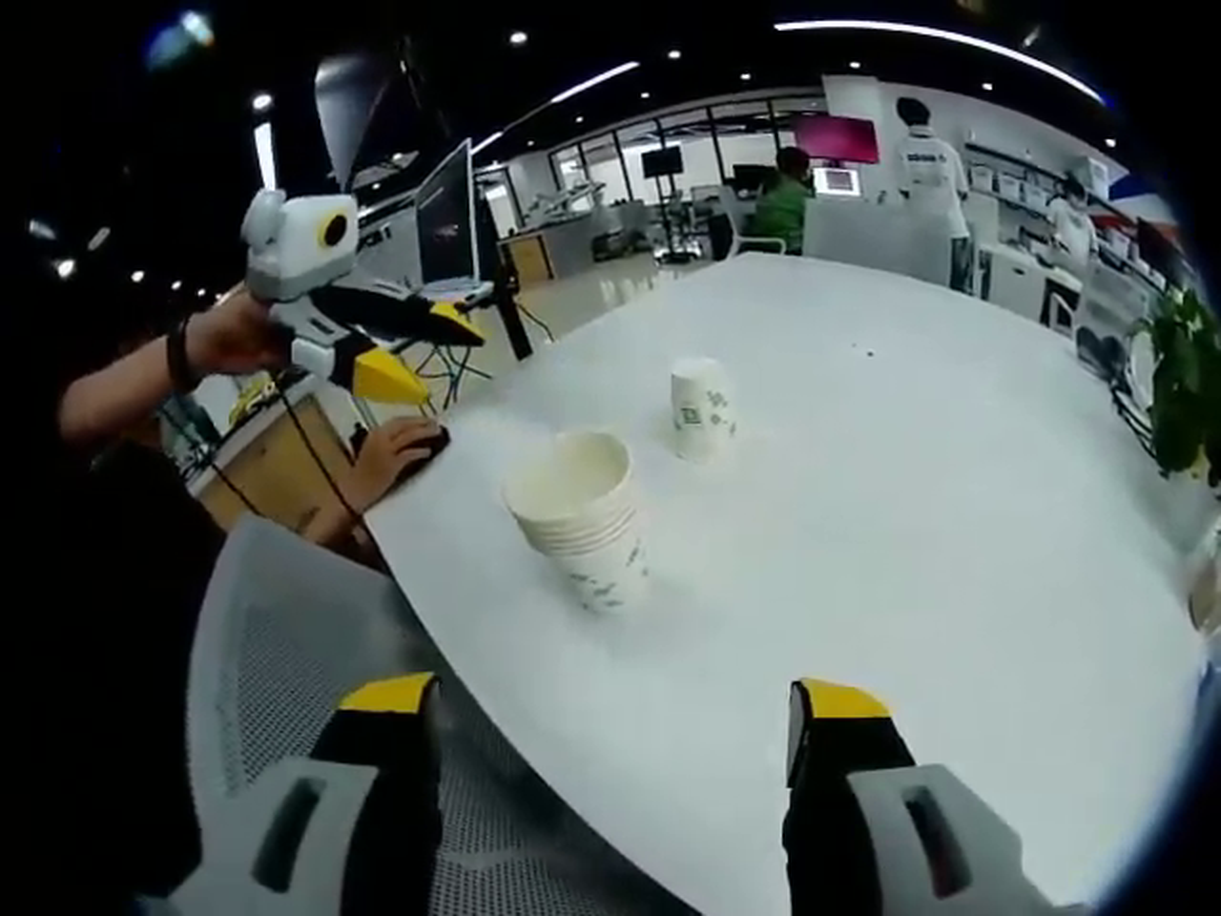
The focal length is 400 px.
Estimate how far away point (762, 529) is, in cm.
29.6
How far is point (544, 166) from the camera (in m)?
4.55
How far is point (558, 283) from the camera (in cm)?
422.2
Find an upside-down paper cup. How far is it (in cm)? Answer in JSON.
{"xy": [701, 407], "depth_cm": 33.4}
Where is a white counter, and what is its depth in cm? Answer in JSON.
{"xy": [954, 476], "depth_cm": 27.6}
